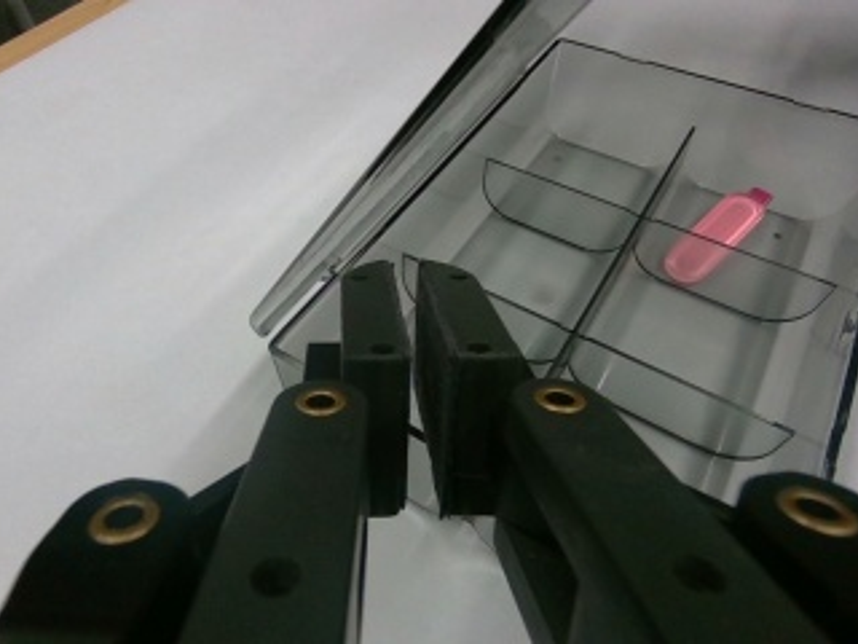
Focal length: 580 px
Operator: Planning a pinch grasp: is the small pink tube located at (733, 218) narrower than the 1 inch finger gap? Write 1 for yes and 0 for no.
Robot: 1
